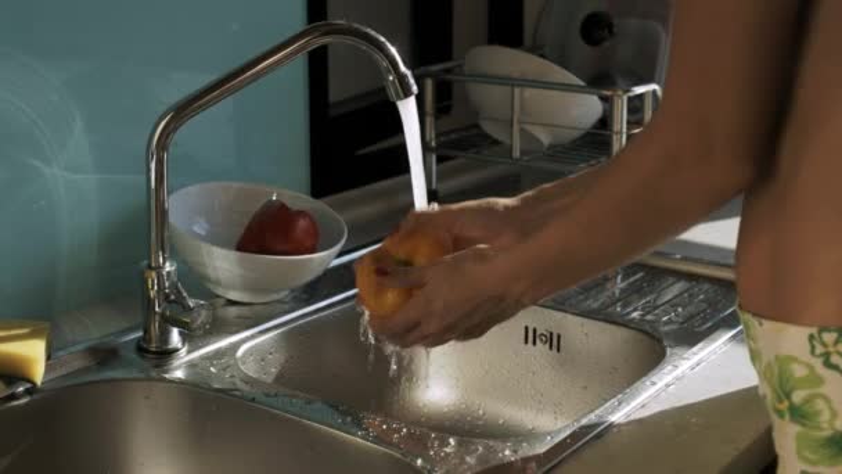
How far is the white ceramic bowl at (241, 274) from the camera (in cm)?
211.7
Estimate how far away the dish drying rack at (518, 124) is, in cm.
247.2
